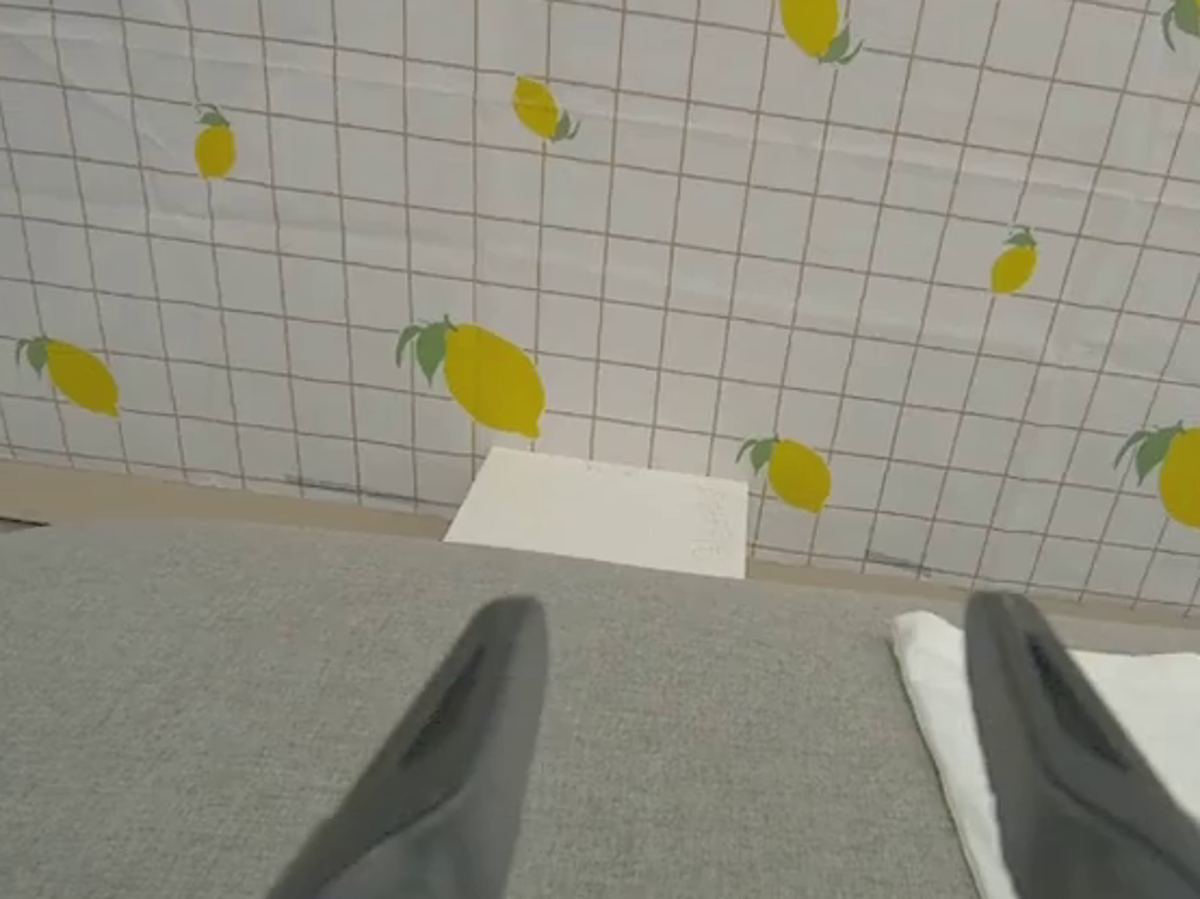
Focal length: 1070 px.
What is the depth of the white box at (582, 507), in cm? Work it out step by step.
Physical size ≈ 22.5 cm
Endpoints: (468, 492), (747, 529)
Size in pixels = sqrt((747 - 468)^2 + (529 - 492)^2) = 281 px
Depth = focal length * physical size / size in pixels = 1070 * 22.5 / 281 = 85.7 cm
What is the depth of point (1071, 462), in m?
0.889
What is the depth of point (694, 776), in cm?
29.5
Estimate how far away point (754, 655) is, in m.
0.348
